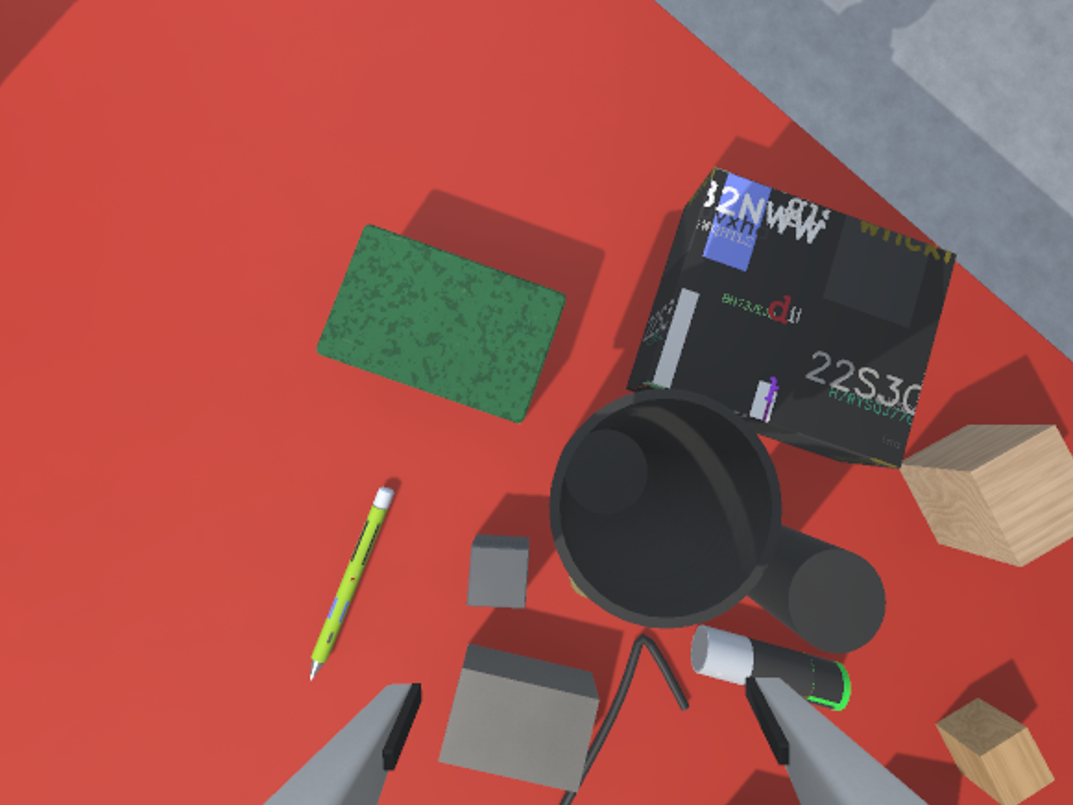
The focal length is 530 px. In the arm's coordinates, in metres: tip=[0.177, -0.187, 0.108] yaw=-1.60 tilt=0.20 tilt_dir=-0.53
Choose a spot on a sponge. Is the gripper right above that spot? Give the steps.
Sponge: at (442, 324)
Spot straight below the gripper: (551, 554)
Offset right in the image ~ -0.046 m
Offset up in the image ~ 0.109 m
Image right, in the arm's axes = (cos(yaw), sin(yaw)) = (cos(-1.60), sin(-1.60)) = (-0.029, -1.000)
Image up, in the arm's axes = (-sin(yaw), cos(yaw)) = (1.000, -0.029)
Move = offset right * image right + offset up * image up = -0.046 * (-0.029, -1.000) + 0.109 * (1.000, -0.029) = (0.110, 0.043) m
Goal = tip + move = (0.177, -0.187) + (0.110, 0.043) = (0.287, -0.144) m
Distance to move = sqrt(0.110**2 + 0.043**2) = 0.118 m
Lined up (within 0.02 m)? 0.118 >= 0.02, so no
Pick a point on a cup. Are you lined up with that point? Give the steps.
Cup: at (665, 508)
Spot straight below the gripper: (551, 554)
Offset right in the image ~ 0.047 m
Offset up in the image ~ 0.026 m
Image right, in the arm's axes = (cos(yaw), sin(yaw)) = (cos(-1.60), sin(-1.60)) = (-0.029, -1.000)
Image up, in the arm's axes = (-sin(yaw), cos(yaw)) = (1.000, -0.029)
Move = offset right * image right + offset up * image up = 0.047 * (-0.029, -1.000) + 0.026 * (1.000, -0.029) = (0.025, -0.048) m
Goal = tip + move = (0.177, -0.187) + (0.025, -0.048) = (0.202, -0.235) m
Distance to move = sqrt(0.025**2 + (-0.048)**2) = 0.054 m
Lined up (within 0.02 m)? 0.054 >= 0.02, so no
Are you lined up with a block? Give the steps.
Block: at (499, 571)
Spot straight below the gripper: (551, 554)
Offset right in the image ~ -0.025 m
Offset up in the image ~ 0.000 m
Image right, in the arm's axes = (cos(yaw), sin(yaw)) = (cos(-1.60), sin(-1.60)) = (-0.029, -1.000)
Image up, in the arm's axes = (-sin(yaw), cos(yaw)) = (1.000, -0.029)
Move = offset right * image right + offset up * image up = -0.025 * (-0.029, -1.000) + 0.000 * (1.000, -0.029) = (0.001, 0.025) m
Goal = tip + move = (0.177, -0.187) + (0.001, 0.025) = (0.178, -0.162) m
Distance to move = sqrt(0.001**2 + 0.025**2) = 0.025 m
Lined up (within 0.02 m)? 0.025 >= 0.02, so no
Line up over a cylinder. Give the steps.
Cylinder: at (822, 593)
Spot straight below the gripper: (551, 554)
Offset right in the image ~ 0.091 m
Offset up in the image ~ 0.002 m
Image right, in the arm's axes = (cos(yaw), sin(yaw)) = (cos(-1.60), sin(-1.60)) = (-0.029, -1.000)
Image up, in the arm's axes = (-sin(yaw), cos(yaw)) = (1.000, -0.029)
Move = offset right * image right + offset up * image up = 0.091 * (-0.029, -1.000) + 0.002 * (1.000, -0.029) = (-0.001, -0.091) m
Goal = tip + move = (0.177, -0.187) + (-0.001, -0.091) = (0.176, -0.278) m
Distance to move = sqrt((-0.001)**2 + (-0.091)**2) = 0.091 m
Lined up already (within 0.02 m)? 0.091 >= 0.02, so no
